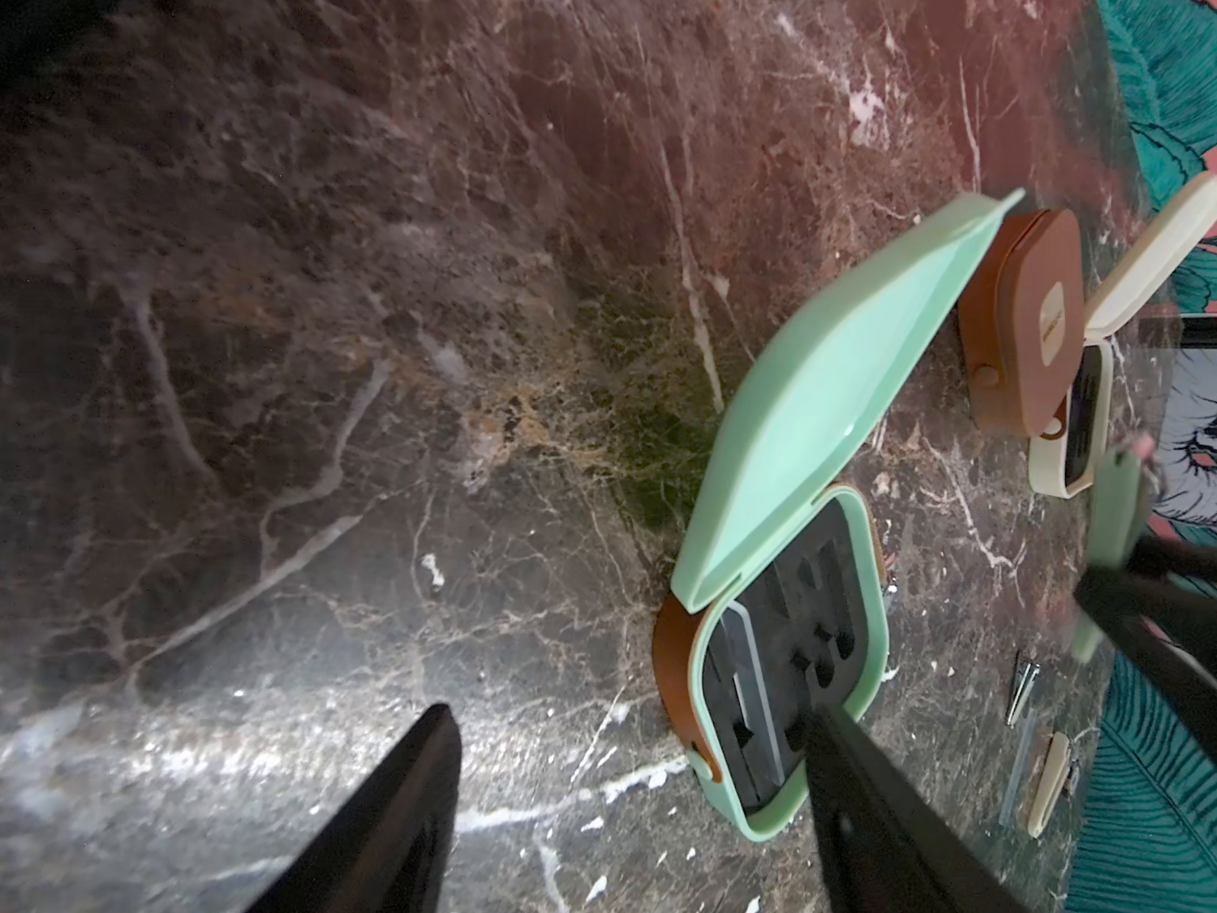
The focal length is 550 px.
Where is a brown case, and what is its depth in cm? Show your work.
Position in the image: (1024, 299)
Endpoints: (1016, 216), (1025, 436)
Size in the image = √((1025 - 1016)² + (436 - 216)²) = 220 px
True size ≈ 11.8 cm
Depth = focal length · true size / size in the image = 550 · 11.8 / 220 = 29.5 cm
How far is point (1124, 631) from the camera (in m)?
0.18
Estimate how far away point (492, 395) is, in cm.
14.4
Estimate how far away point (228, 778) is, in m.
0.12
